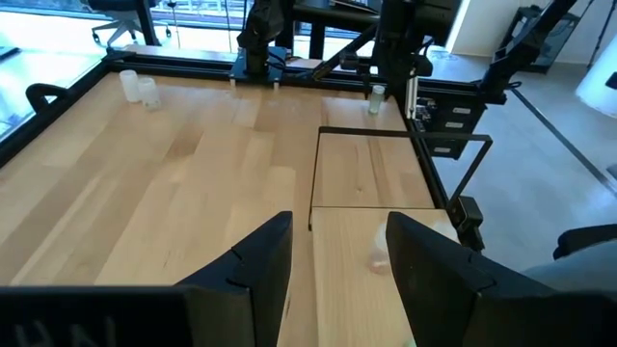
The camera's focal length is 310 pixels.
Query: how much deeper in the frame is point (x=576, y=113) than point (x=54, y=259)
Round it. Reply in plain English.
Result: Estimated 216 centimetres.
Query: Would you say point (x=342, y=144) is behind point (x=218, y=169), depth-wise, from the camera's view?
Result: yep
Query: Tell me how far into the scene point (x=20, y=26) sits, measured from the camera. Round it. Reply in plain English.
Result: That's 302 centimetres.
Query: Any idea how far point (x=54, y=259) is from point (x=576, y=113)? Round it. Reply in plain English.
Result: They're about 338 centimetres apart.
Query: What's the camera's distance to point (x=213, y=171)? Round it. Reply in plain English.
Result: Maybe 54 centimetres.
